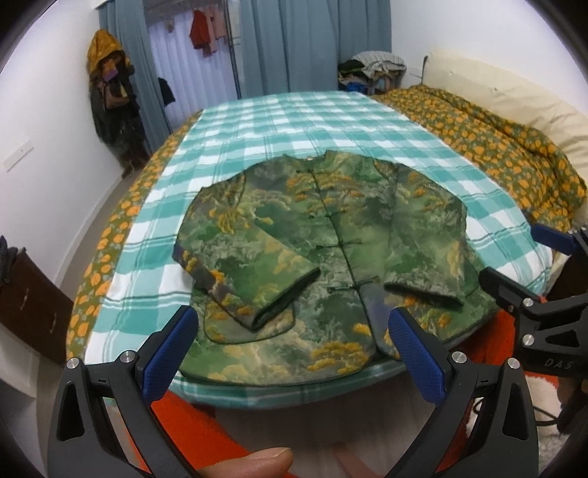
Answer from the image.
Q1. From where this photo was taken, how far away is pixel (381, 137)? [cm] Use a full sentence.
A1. The distance from the camera to pixel (381, 137) is 80.1cm.

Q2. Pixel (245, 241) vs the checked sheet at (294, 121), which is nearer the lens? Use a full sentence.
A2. Between pixel (245, 241) and the checked sheet at (294, 121), the one more in the foreground is pixel (245, 241).

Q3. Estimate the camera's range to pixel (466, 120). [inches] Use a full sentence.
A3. The distance between the lens and pixel (466, 120) is 30.7in.

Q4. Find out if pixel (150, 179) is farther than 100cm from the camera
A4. no

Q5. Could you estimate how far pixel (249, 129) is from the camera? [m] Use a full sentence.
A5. Measured from the camera, pixel (249, 129) is 0.923m away.

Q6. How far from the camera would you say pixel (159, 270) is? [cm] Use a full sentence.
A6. Pixel (159, 270) sits 40.9cm from the camera.

